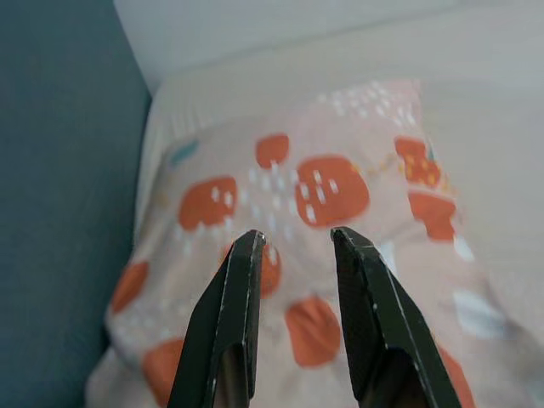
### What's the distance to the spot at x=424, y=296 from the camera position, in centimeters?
25 centimeters

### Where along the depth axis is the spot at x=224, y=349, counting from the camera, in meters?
0.07 meters

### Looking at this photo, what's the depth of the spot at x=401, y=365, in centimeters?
7 centimeters

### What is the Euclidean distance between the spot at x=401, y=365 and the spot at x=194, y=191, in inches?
13 inches

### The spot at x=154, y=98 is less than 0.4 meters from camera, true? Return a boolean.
false

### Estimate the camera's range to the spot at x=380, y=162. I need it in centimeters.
35 centimeters

